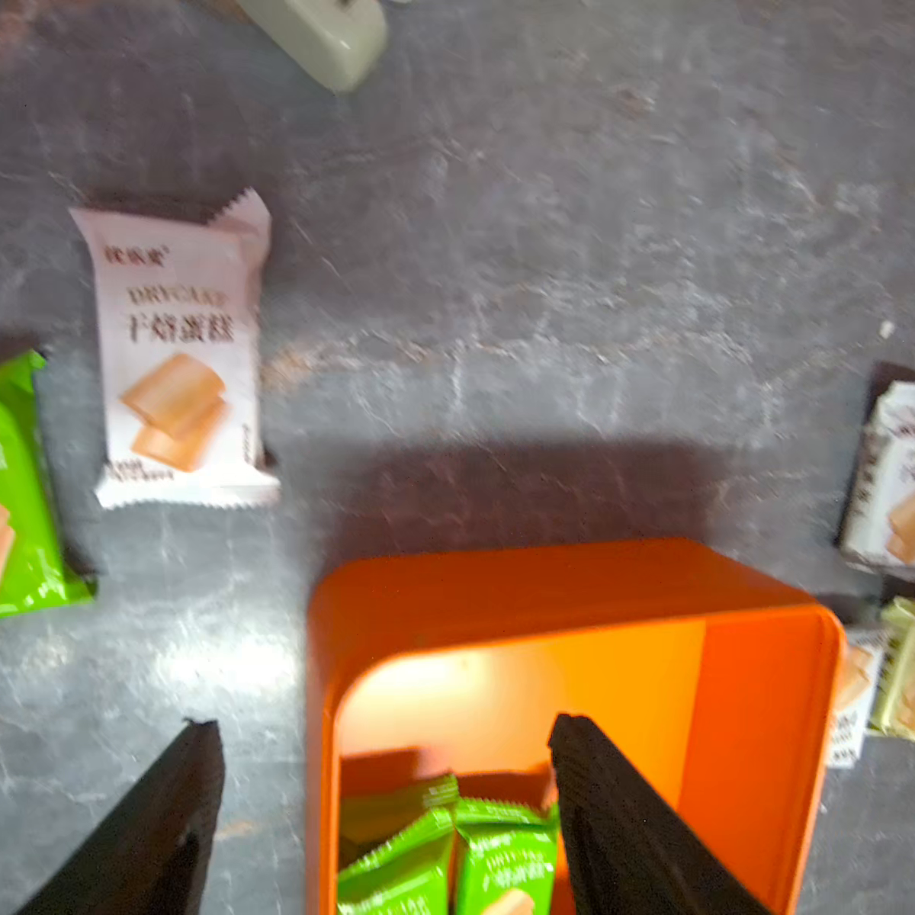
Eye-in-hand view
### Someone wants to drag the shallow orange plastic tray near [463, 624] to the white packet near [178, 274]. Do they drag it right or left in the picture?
Left

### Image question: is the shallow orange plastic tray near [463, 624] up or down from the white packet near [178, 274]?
Down

